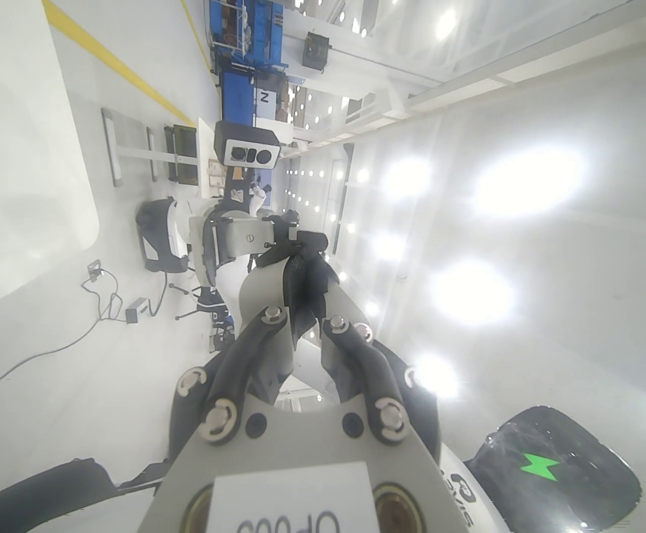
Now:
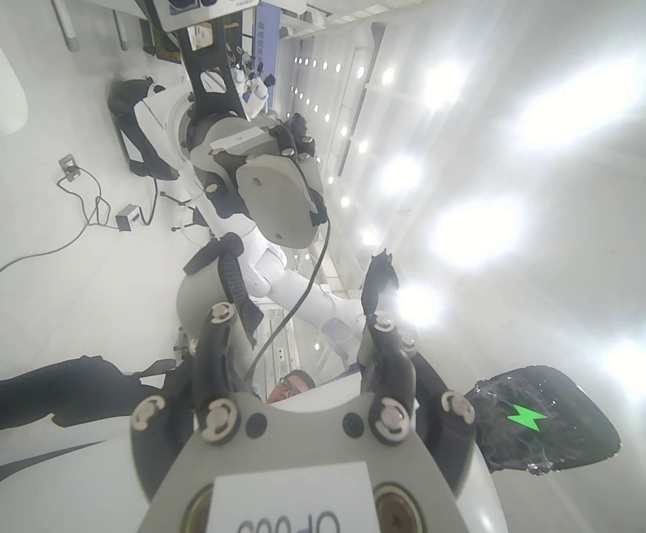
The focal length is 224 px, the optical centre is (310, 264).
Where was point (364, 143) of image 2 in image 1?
[352, 225]
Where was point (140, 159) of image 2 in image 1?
[155, 258]
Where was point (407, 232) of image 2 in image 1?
[407, 298]
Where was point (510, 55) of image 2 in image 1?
[454, 153]
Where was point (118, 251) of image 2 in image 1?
[123, 343]
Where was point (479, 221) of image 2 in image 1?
[474, 280]
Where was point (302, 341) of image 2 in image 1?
hidden
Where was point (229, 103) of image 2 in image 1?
moved
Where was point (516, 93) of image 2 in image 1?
[467, 176]
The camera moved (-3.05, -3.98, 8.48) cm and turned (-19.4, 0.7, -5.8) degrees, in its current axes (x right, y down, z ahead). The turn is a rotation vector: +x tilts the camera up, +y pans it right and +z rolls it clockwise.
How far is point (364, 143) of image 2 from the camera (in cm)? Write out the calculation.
In image 1: (352, 225)
Lens distortion: small
Without the rotation = (352, 225) rotated by (19.4, -0.7, 5.8) degrees = (363, 144)
Disparity in x = 363 − 364 = -1 px, too small to triangulate
Depth ≈ 634.6 cm
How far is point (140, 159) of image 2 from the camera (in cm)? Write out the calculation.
In image 1: (155, 258)
Lens distortion: small
Without the rotation = (155, 258) rotated by (19.4, -0.7, 5.8) degrees = (143, 160)
Disparity in x = 143 − 140 = 3 px, too small to triangulate
Depth ≈ 186.0 cm
